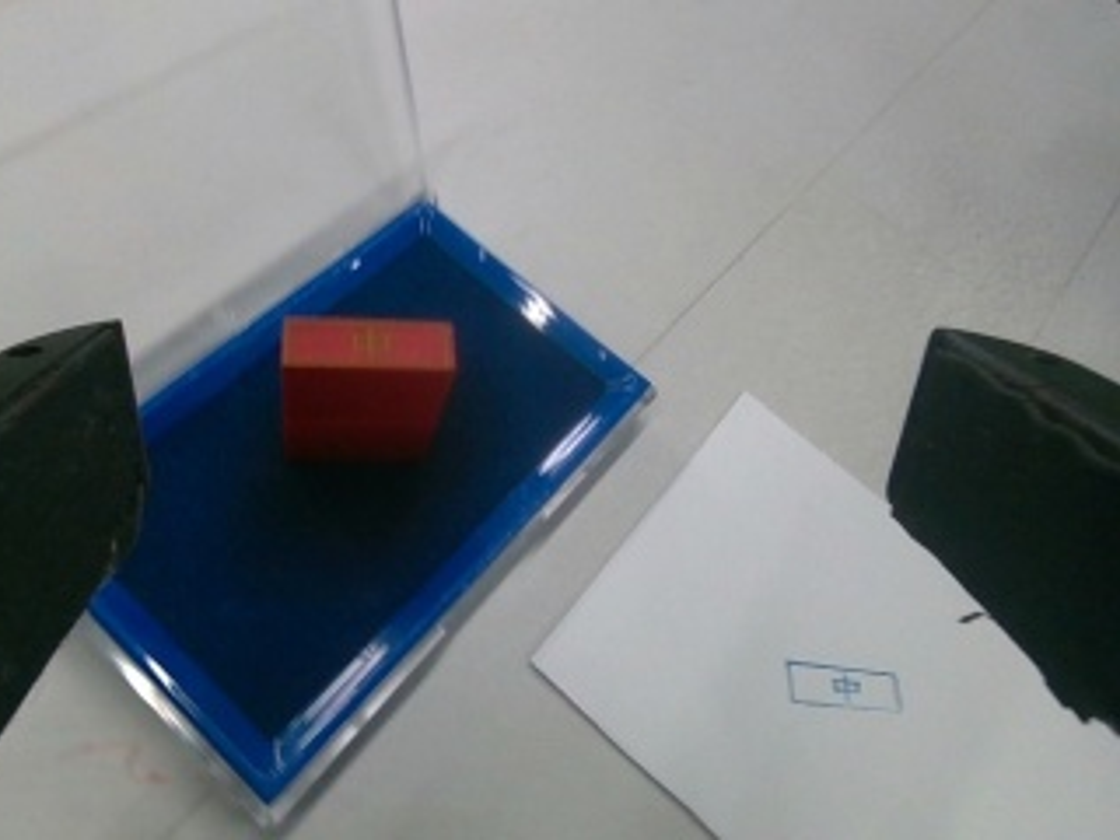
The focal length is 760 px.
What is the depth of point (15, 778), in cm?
14.9
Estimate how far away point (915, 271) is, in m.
0.263
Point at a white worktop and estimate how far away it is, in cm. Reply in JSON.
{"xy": [810, 194], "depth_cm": 27.1}
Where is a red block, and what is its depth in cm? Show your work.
Location: (365, 386)
Opposite edges: (281, 388), (453, 388)
Size in the image = 453 − 281 = 172 px
True size ≈ 3.3 cm
Depth = focal length × true size ÷ size in the image = 760 × 3.3 ÷ 172 = 14.6 cm
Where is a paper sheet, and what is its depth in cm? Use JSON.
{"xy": [775, 596], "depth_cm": 19.6}
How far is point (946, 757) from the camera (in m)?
0.185
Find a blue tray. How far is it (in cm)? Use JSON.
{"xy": [250, 743], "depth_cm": 14.6}
